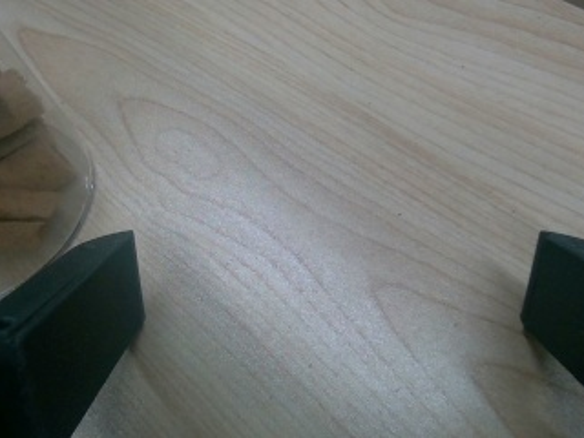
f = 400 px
<question>Guess how far pixel 210,327 is from the lens. (in metres) Tell me briefly.</question>
<answer>Roughly 0.081 m from the viewpoint.</answer>
<question>What's the range from the camera to pixel 451,354? (in metres) Tell me briefly.</question>
<answer>Close to 0.077 m.</answer>
<question>How far back from the lens is pixel 307,307? (in metres) Tell me briefly.</question>
<answer>0.083 m from the camera.</answer>
<question>What's the camera's distance to pixel 302,207? (in metres) Tell me briefly.</question>
<answer>Maybe 0.093 m.</answer>
<question>Tell me how far into the scene pixel 336,132 sits, measured from the camera. (in metres) Tell me briefly.</question>
<answer>Approximately 0.103 m.</answer>
